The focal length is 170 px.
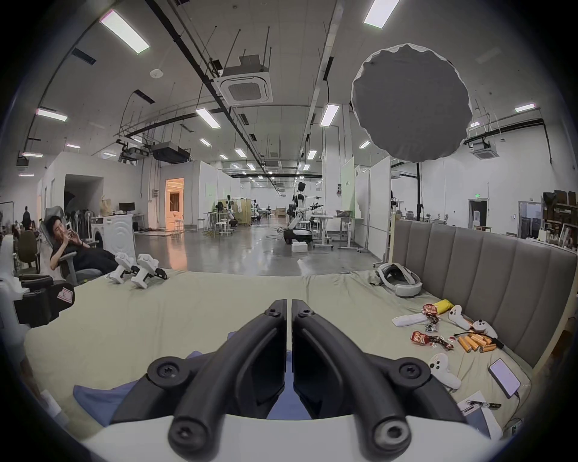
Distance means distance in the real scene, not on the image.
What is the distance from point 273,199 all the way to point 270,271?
5122mm

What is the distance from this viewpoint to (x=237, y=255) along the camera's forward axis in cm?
339.9

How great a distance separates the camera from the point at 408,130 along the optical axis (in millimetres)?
813

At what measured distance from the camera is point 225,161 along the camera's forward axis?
23.480ft

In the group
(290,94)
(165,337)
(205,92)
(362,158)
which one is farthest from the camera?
(362,158)

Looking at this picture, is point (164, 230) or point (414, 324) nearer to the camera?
point (414, 324)

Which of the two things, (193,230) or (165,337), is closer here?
(165,337)

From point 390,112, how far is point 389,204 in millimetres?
1849

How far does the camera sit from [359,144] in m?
6.312

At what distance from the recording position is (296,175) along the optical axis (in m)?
7.069

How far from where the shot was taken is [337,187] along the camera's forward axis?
5806 millimetres

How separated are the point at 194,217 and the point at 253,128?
14.983 feet

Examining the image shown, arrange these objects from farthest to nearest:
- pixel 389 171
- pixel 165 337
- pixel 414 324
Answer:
pixel 389 171, pixel 414 324, pixel 165 337

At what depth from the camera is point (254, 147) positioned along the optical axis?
23.661 feet

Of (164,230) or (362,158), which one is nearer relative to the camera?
(164,230)

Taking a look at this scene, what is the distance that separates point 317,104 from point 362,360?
22.518 feet

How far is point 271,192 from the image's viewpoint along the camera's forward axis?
7.203 metres

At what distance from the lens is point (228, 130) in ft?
19.674

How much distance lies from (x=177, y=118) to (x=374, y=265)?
630.8 centimetres

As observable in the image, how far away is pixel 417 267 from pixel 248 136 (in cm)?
798.2

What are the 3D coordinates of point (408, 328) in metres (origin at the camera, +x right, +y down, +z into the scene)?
(0.426, 0.343, 0.448)

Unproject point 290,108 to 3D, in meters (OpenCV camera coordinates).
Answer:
(0.047, -4.627, 5.381)

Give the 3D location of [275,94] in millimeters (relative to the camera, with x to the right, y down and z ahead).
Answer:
(-452, -4572, 4546)
